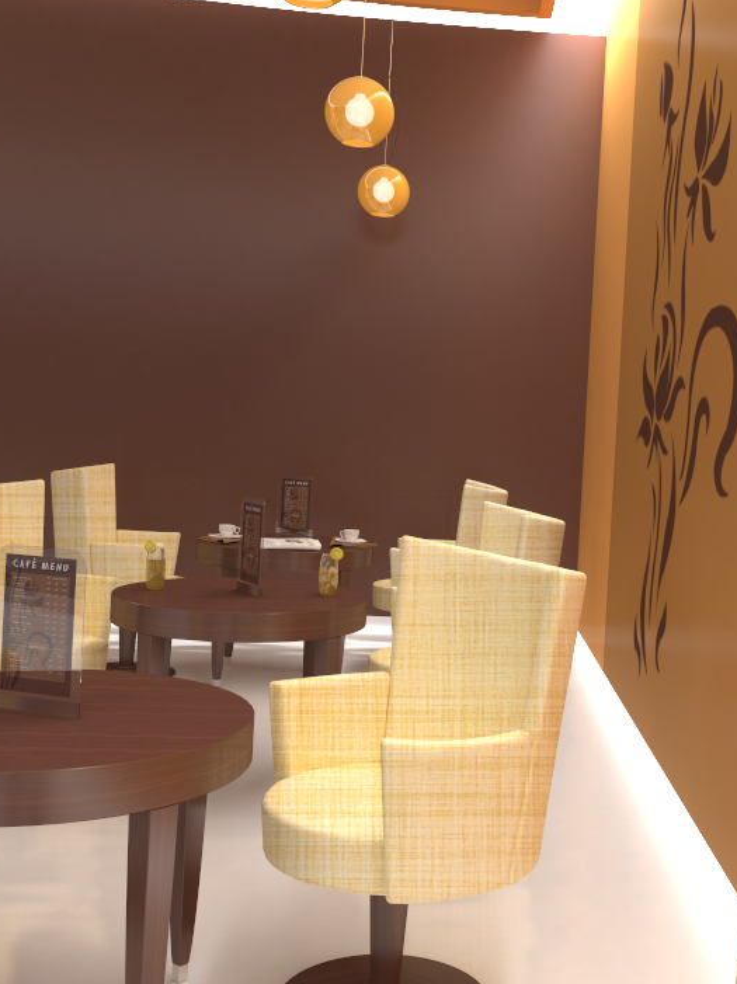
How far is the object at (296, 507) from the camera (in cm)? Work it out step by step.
Edge pixels: (294, 478), (294, 536)
Physical span ≈ 29.6 cm
Span in pixels = 536 - 478 = 58 px
Focal length ≈ 1240 px
Distance from the camera = focal length · physical span / span in pixels = 1240 · 29.6 / 58 = 632.8 cm
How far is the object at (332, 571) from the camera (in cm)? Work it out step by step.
Edge pixels: (334, 546), (324, 596)
Physical span ≈ 18.1 cm
Span in pixels = √((334 - 324)² + (596 - 546)²) = 51 px
Distance from the camera = focal length · physical span / span in pixels = 1240 · 18.1 / 51 = 440.1 cm
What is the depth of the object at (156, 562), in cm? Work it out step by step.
Edge pixels: (154, 541), (155, 590)
Physical span ≈ 17.1 cm
Span in pixels = √((155 - 154)² + (590 - 541)²) = 49 px
Distance from the camera = focal length · physical span / span in pixels = 1240 · 17.1 / 49 = 432.7 cm
